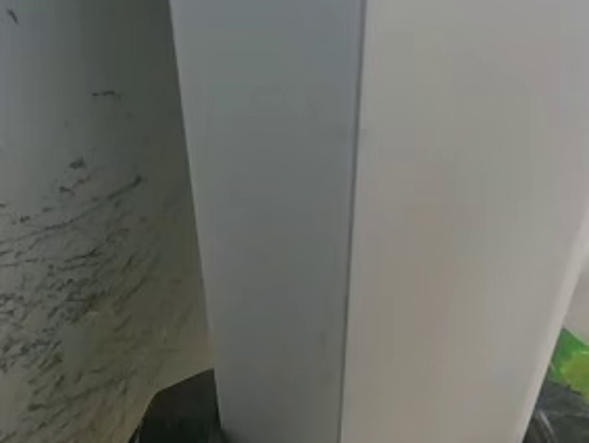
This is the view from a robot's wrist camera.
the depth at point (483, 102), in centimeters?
5.6cm
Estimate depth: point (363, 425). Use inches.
2.7in
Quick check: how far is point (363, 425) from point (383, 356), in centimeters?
0.8cm
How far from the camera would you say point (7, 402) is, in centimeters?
9.5cm
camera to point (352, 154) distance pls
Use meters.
0.057m
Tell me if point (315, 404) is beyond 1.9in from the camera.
yes
